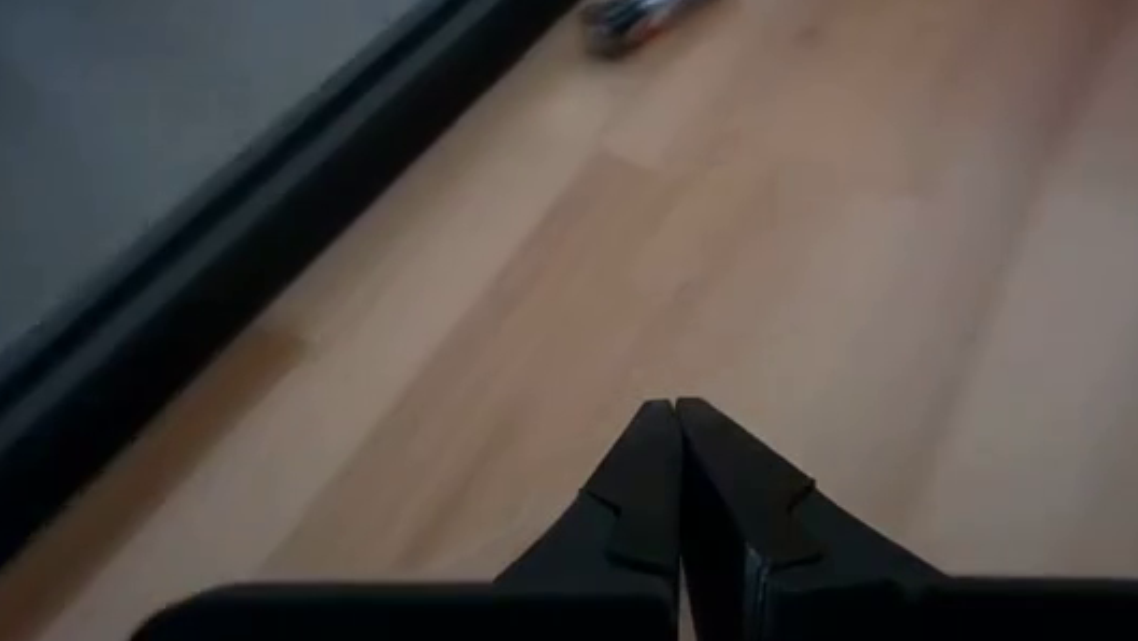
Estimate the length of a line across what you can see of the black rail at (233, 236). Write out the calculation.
Physical span ≈ 2.6 cm
Opposite edges: (192, 194), (282, 286)
Apparent span = √((282 - 192)² + (286 - 194)²) = 129 px
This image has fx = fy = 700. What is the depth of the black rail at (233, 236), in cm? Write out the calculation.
Distance = focal length × physical span / apparent span = 700 × 2.6 / 129 = 14.1 cm
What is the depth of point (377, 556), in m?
0.121
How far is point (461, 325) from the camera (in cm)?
14.5
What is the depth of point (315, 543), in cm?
12.3
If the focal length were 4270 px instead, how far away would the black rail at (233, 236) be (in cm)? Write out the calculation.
Distance = focal length × physical span / apparent span = 4270 × 2.6 / 129 = 86.1 cm
